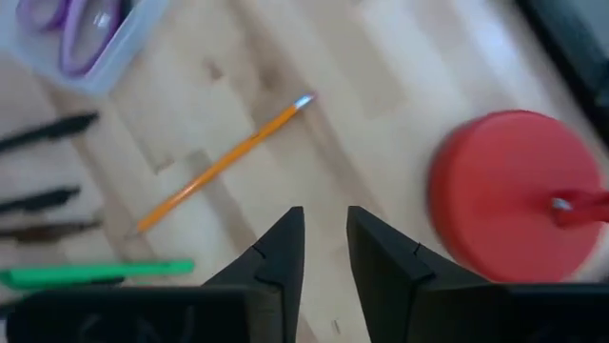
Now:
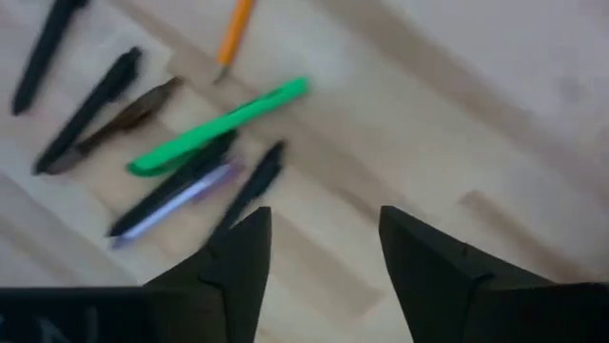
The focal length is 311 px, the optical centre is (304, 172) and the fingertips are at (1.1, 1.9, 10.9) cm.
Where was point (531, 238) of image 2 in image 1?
out of view
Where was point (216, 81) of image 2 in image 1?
[128, 237]
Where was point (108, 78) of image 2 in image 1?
[37, 196]
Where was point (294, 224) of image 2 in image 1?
out of view
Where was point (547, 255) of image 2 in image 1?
out of view
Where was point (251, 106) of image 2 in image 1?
[145, 267]
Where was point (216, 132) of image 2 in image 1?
[104, 275]
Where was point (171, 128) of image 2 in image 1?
[68, 254]
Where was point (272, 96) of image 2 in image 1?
[164, 267]
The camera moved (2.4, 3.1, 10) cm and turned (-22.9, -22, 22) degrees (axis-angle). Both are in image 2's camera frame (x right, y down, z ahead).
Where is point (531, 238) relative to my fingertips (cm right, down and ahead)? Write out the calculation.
Same point in image 1: out of view, so can't triangulate
Estimated depth: about 17.4 cm
Right of the camera: about 12.9 cm
Down from the camera: about 3.7 cm
Offset = (right, down, depth) - fingertips = (12.9, 3.7, 17.4) - (1.1, 1.9, 10.9) = (11.8, 1.8, 6.5) cm
Between the fingers? no
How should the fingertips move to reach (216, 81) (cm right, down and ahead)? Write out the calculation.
Same point in image 1: (128, 237)
Lens distortion: small
Corrected for the turn = (128, 237) rotated by (22.9, 22, -22) degrees = (273, 144)
Parallax in y = 144 - 81 = 63 px
Pixels from centre = 144 - 172 = -28 px
Depth = (focal length * move down - pixels from centre * move ahead) / parallax = (311 * 3.1 - (-28) * 10) / 63 = (964.1 - (-280)) / 63 = 1244.1 / 63 = 19.7 cm
Right of the camera = (x - centre x) * depth / focal length = (216 - 304) * 19.7 / 311 = -5.6 cm
Down from the camera = (y - centre y) * depth / focal length = (81 - 172) * 19.7 / 311 = -5.8 cm
Offset = (right, down, depth) - fingertips = (-5.6, -5.8, 19.7) - (1.1, 1.9, 10.9) = (-6.7, -7.7, 8.8) cm
Between the fingers? no
